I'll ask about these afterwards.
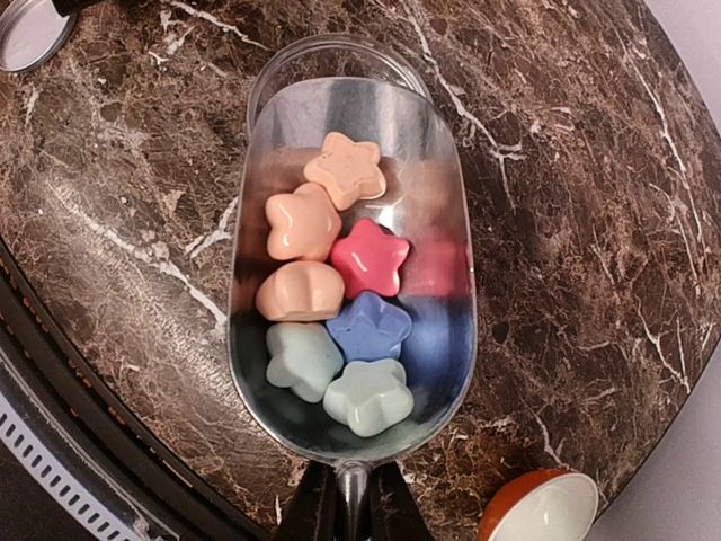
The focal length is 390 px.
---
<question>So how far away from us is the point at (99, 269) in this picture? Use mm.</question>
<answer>Roughly 225mm.</answer>
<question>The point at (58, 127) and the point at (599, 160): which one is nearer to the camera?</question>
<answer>The point at (58, 127).</answer>
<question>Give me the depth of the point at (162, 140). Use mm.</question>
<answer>Roughly 230mm.</answer>
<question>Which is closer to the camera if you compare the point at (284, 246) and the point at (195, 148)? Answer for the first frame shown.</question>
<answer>The point at (284, 246).</answer>
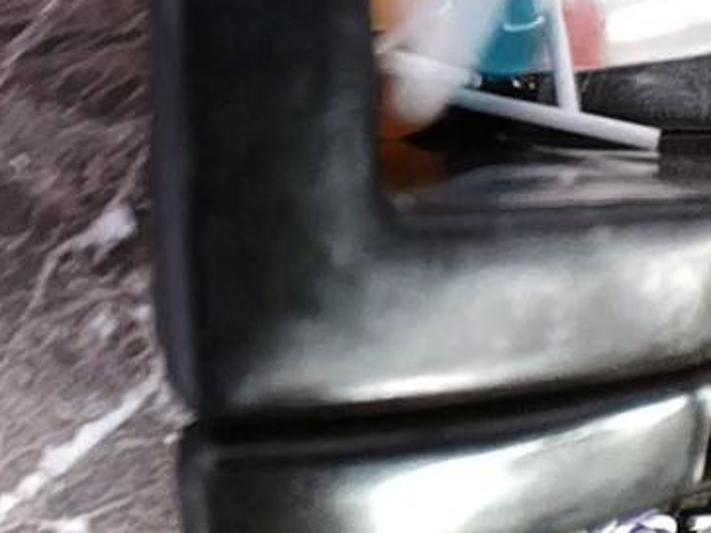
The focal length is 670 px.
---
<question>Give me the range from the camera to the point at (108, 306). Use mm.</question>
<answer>Roughly 119mm.</answer>
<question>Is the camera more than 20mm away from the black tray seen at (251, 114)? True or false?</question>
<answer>True.</answer>
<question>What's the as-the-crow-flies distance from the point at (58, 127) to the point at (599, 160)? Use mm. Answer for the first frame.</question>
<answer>Roughly 450mm.</answer>
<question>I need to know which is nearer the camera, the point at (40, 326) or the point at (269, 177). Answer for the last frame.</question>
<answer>The point at (269, 177).</answer>
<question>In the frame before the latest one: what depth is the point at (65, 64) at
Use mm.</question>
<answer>Roughly 211mm.</answer>
